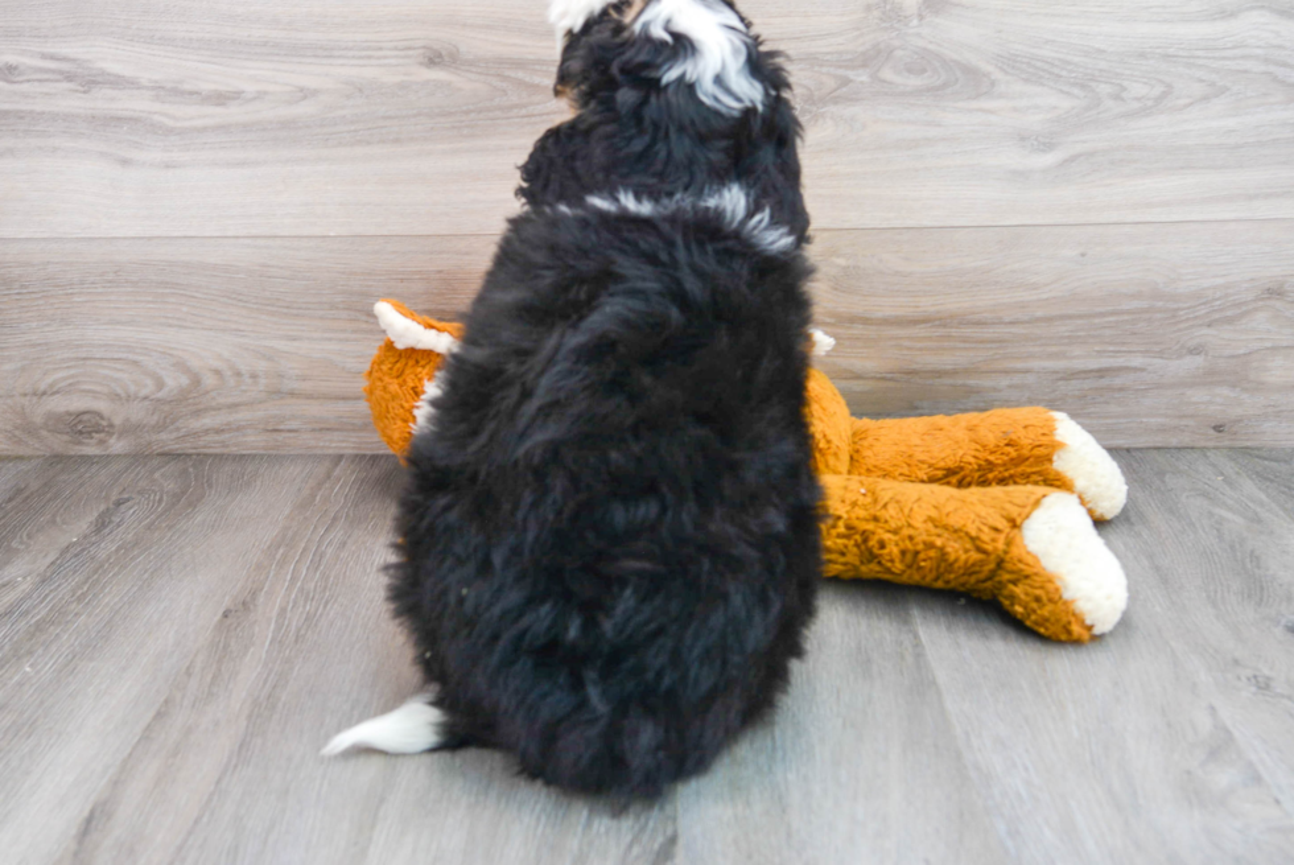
A ruler laid along the orange plush fox toy at pixel (x=898, y=490) would read about 15.0 inches.
